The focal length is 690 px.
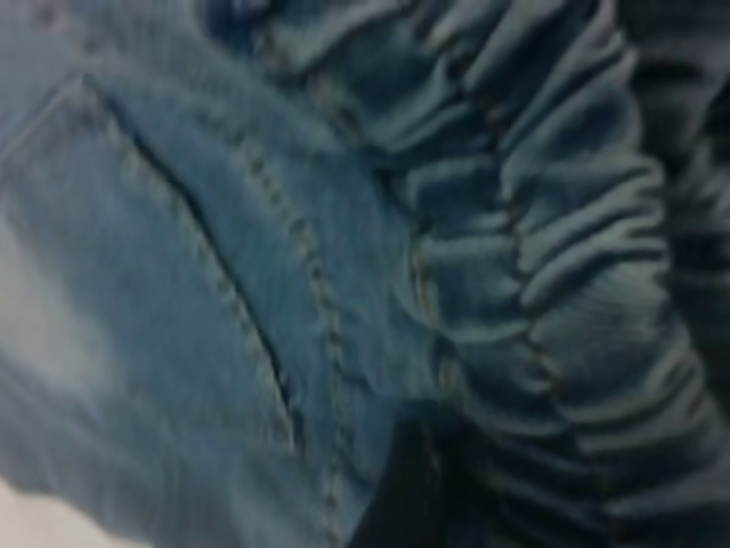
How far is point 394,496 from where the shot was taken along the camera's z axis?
0.319ft

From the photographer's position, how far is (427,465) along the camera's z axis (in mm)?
106

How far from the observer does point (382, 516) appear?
93 millimetres

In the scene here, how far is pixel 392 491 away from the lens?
99 millimetres

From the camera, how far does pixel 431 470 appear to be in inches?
4.12

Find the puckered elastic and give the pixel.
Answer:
(546, 262)
